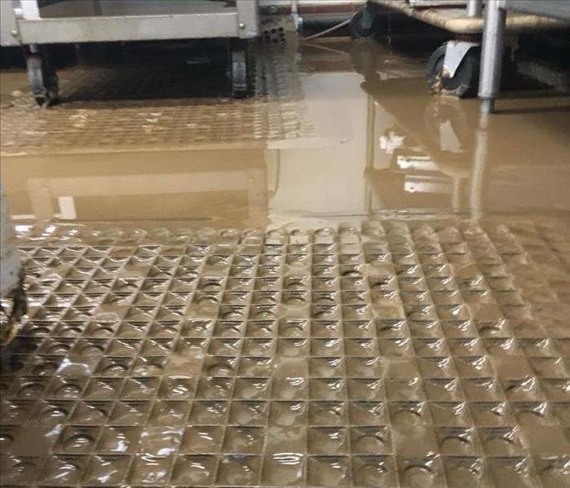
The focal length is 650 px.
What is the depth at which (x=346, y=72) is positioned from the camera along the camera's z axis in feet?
9.70

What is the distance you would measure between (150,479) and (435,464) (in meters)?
0.31

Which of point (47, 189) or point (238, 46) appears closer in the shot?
point (47, 189)

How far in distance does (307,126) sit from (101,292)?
3.57ft

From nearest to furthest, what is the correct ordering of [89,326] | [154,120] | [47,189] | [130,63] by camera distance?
[89,326] → [47,189] → [154,120] → [130,63]

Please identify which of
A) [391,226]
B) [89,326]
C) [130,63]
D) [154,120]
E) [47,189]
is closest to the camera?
[89,326]

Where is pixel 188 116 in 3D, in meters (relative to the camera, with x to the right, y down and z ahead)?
(-0.32, -0.43, 2.18)

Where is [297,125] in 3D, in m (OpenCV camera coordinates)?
(0.04, -0.37, 2.03)

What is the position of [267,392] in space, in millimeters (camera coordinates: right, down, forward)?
(-23, 189, 833)

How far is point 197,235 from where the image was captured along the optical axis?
1.29 metres

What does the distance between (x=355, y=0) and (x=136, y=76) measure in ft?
5.91

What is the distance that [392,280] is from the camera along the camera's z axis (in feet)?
3.59

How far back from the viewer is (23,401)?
830 mm

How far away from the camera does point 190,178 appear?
5.24ft

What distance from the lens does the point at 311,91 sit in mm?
2549

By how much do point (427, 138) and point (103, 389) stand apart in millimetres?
1294

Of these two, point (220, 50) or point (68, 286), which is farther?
point (220, 50)

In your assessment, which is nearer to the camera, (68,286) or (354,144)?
(68,286)

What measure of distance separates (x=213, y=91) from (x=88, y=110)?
1.62 ft

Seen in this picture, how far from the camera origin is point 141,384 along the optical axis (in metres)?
0.86

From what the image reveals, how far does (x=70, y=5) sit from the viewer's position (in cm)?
299

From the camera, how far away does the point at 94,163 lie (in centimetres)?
173

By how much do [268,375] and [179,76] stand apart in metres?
2.28
